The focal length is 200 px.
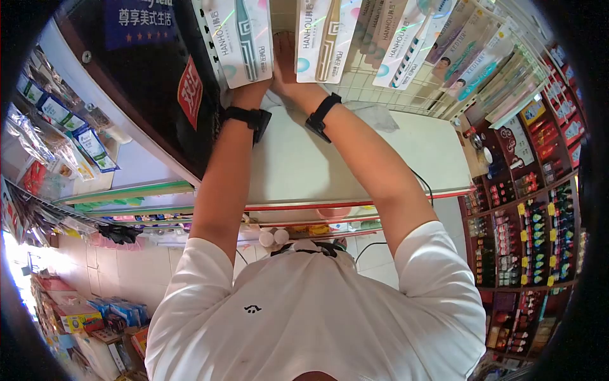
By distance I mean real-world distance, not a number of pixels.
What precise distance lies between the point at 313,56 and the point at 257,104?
13.9 centimetres

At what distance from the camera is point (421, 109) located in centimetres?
61.9

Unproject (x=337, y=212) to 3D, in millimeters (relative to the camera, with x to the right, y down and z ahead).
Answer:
(140, 97, 674)

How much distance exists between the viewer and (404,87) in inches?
10.57

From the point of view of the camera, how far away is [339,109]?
11.97 inches

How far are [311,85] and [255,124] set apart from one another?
12.4cm

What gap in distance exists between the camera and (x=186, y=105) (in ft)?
0.88

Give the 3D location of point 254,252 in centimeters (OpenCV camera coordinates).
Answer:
(-34.9, 53.3, 145.9)

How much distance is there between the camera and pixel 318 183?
1.467 feet

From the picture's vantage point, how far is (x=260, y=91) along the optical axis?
314 mm

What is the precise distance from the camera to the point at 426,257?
0.20 metres

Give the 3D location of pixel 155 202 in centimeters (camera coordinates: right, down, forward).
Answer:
(-51.5, 6.2, 56.2)

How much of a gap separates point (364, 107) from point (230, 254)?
0.52m

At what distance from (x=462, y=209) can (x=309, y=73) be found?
2302mm

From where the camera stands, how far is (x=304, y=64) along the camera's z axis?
0.24 metres

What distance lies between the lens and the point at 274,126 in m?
0.50
